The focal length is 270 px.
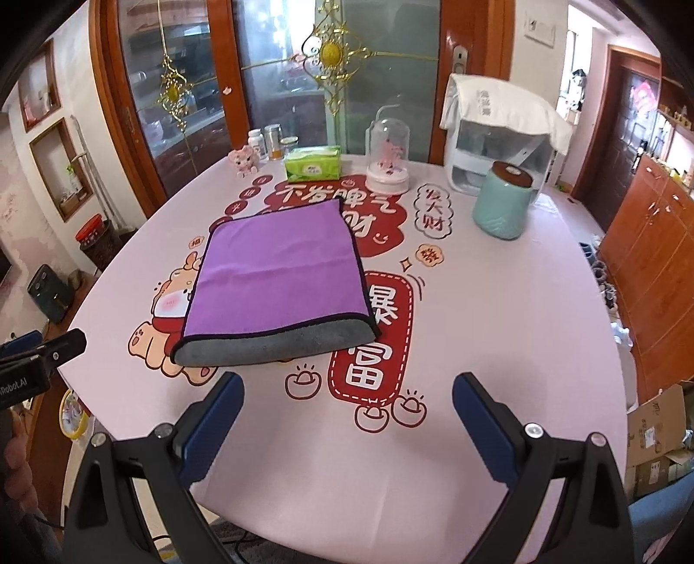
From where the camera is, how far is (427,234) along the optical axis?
1.568ft

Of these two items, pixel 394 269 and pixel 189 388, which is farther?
pixel 394 269

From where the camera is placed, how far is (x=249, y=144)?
2.322 feet

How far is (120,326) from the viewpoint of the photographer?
0.36 metres

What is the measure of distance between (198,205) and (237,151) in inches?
7.63

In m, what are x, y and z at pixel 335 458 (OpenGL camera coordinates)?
(-0.014, -0.177, -0.256)

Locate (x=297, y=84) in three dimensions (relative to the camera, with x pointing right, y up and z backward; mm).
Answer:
(-152, 647, -600)

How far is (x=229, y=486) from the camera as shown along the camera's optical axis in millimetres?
228

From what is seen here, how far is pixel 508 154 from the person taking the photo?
0.46 m

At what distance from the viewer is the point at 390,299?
0.39m

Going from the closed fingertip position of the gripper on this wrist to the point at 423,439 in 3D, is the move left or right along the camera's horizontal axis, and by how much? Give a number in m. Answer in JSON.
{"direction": "right", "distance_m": 0.085}

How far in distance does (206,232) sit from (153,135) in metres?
1.07

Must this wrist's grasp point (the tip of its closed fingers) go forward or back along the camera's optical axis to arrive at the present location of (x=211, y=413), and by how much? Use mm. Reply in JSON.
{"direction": "back", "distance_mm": 47}

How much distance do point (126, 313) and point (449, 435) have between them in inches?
22.82

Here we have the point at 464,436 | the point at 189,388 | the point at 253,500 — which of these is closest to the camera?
the point at 253,500

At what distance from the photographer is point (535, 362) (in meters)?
0.31

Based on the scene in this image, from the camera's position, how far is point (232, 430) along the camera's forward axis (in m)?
0.27

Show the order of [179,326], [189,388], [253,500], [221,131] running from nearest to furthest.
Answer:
[253,500], [189,388], [179,326], [221,131]

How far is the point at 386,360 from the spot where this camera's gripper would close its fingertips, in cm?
21.0

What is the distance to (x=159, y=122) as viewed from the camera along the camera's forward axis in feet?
2.97

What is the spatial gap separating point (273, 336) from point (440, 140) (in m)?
0.70

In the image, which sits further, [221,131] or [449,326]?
[221,131]

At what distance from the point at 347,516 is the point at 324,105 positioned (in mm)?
933

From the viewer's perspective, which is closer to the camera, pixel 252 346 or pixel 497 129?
pixel 252 346

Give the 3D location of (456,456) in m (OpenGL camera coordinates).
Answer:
(0.124, -0.181, -0.248)

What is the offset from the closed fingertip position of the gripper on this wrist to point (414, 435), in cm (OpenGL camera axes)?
(7.4, -12.0, -13.9)

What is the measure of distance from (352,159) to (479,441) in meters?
0.78
